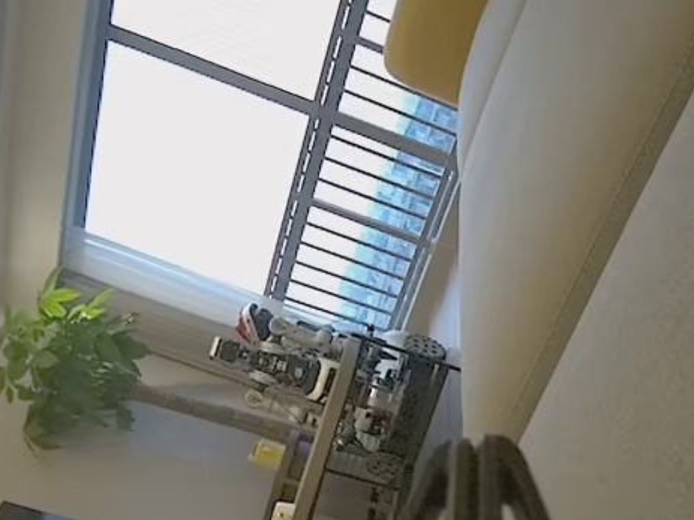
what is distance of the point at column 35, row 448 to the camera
3353 millimeters.
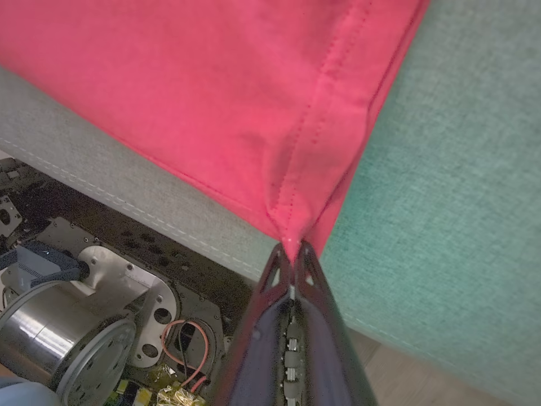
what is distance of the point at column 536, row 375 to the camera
115 millimeters.
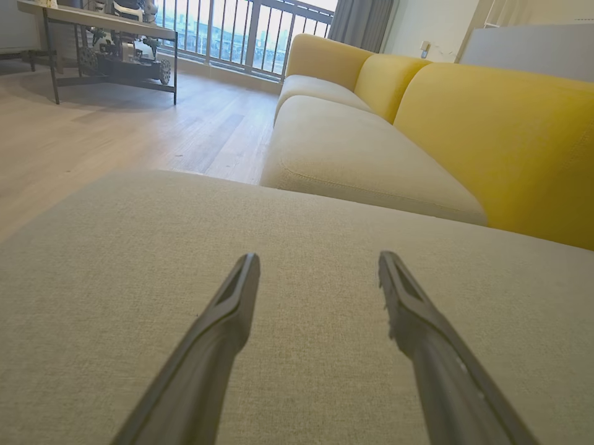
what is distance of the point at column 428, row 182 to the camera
737 millimeters.
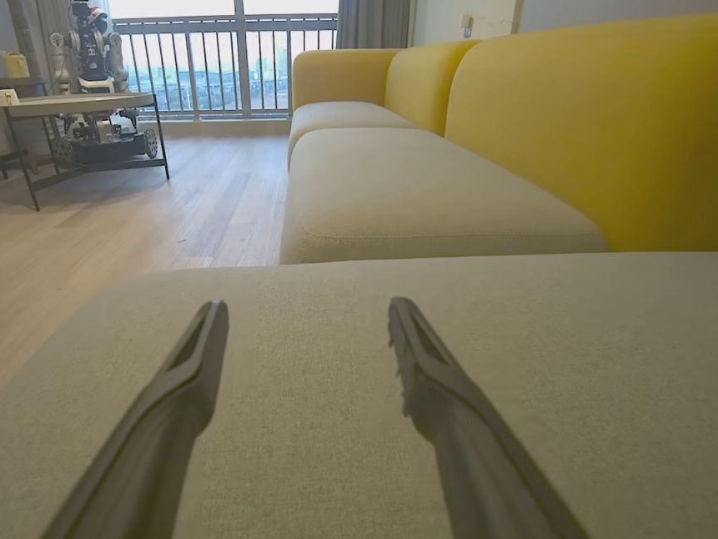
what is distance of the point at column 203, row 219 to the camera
1617 millimeters.
